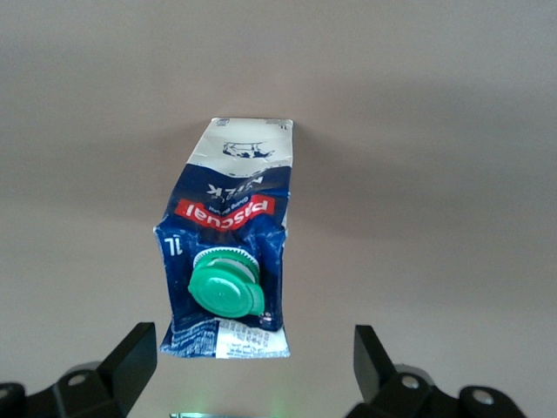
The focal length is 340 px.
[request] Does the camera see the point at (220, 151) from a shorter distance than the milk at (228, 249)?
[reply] no
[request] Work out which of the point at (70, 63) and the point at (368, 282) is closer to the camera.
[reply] the point at (70, 63)
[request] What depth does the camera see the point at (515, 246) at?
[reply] 37.6 centimeters
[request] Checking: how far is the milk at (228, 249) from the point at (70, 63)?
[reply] 24.9 centimeters
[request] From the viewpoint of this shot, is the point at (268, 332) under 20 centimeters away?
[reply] yes
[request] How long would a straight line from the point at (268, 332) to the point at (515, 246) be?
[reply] 34.7 centimeters
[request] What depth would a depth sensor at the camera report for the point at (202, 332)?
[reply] 16.4 centimeters
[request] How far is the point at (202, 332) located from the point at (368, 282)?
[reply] 28.1 centimeters
